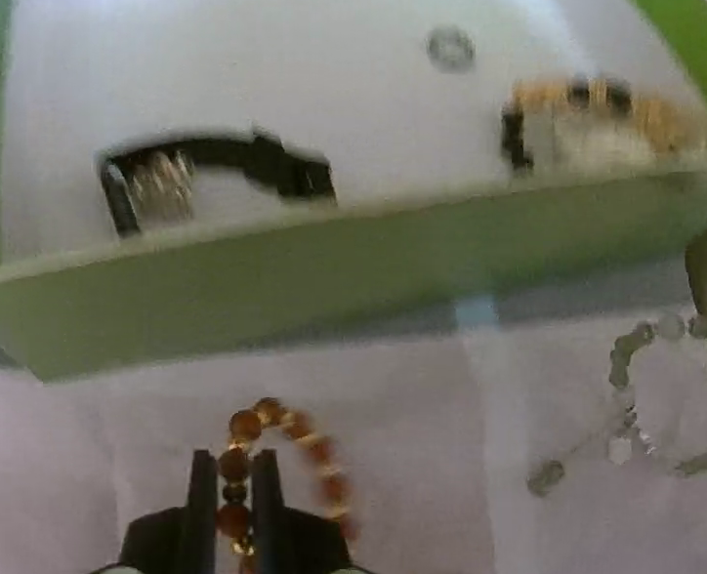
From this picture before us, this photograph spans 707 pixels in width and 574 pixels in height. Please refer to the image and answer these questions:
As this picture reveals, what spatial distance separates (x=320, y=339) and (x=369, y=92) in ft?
0.355

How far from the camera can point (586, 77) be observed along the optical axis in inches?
10.31

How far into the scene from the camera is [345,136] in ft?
0.736

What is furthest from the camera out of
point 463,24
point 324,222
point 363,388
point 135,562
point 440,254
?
point 463,24

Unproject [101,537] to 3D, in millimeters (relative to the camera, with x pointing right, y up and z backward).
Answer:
(-70, -73, -151)

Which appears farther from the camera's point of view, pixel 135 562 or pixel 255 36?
pixel 255 36

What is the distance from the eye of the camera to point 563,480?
17.9cm

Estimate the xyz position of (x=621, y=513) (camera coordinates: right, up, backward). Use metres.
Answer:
(0.093, -0.072, -0.176)

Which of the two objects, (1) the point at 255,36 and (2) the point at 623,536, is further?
(1) the point at 255,36

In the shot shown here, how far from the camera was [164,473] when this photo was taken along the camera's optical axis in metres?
0.163

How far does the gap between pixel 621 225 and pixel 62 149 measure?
20.0cm

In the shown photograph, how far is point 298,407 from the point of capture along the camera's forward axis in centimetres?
17.8

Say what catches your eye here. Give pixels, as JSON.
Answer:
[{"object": "pale green bead chain", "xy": [649, 415]}]

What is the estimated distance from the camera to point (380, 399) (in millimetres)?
183

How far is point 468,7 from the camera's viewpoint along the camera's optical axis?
27.2 cm

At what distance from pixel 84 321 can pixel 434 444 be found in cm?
10.8

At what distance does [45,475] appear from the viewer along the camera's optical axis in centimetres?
15.6

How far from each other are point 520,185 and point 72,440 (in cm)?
14.4
